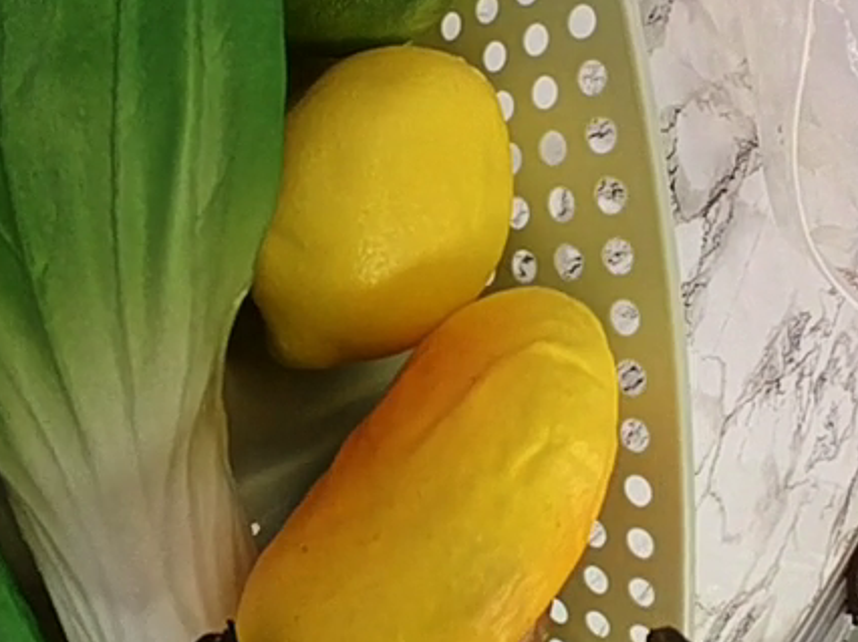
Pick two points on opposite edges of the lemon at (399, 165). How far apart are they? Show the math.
True size ≈ 7.4 cm
Edge pixels: (359, 358), (424, 49)
Apparent size = √((424 − 359)² + (358 − 49)²) = 316 px
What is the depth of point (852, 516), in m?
0.457
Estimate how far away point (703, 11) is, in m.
0.328
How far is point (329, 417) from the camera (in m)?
0.187
